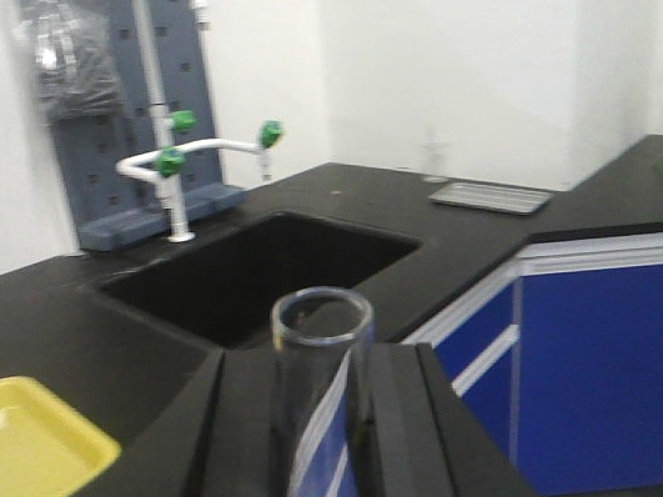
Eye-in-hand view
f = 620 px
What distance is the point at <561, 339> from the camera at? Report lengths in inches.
51.4 in
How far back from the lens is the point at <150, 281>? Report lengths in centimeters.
115.7 cm
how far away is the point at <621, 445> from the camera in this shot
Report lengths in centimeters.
142.7 cm
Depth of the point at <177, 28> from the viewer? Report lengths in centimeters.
132.2 cm
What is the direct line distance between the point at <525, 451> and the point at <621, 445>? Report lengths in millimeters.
221 mm
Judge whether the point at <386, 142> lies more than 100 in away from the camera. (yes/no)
no
